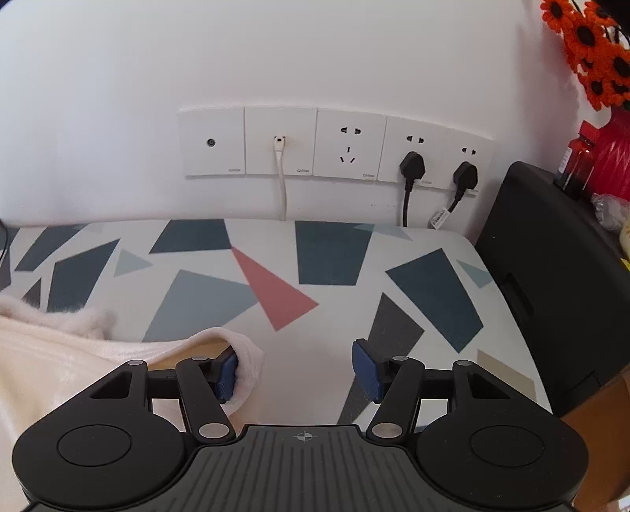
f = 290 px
the spot at 337,420 or the spot at 437,354 nearer to camera Answer: Weighing the spot at 337,420 against the spot at 437,354 for camera distance, the nearer is the spot at 337,420.
What's the depth to the spot at 263,167, in inches? Answer: The spot at 263,167 sits 13.9 inches from the camera.
From the camera, how far is the spot at 530,307, in inches? Answer: The spot at 530,307 has a depth from the camera of 10.8 inches.
How far away does the spot at 460,232 sit from the point where this was shot, in inches? Answer: The z-distance from the camera to the spot at 460,232 is 16.4 inches.
i need the depth for the spot at 490,156
I need it in inches. Answer: Relative to the camera, the spot at 490,156 sits at a depth of 12.9 inches.
